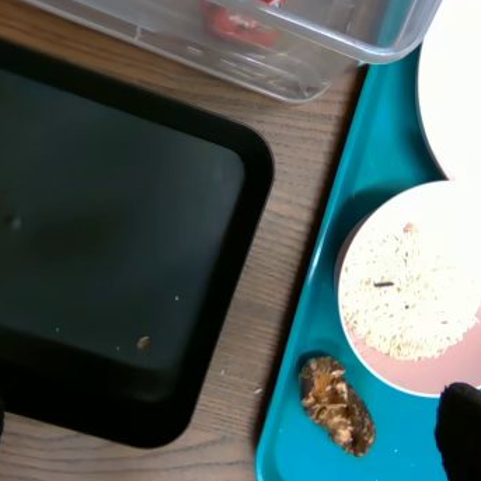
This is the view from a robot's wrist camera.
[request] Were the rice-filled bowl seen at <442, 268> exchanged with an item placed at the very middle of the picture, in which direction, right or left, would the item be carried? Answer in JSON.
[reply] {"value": "right"}
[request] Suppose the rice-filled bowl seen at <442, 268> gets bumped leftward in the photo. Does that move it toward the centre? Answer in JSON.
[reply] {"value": "yes"}
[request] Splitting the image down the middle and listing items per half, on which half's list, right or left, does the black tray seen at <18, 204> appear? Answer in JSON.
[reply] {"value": "left"}
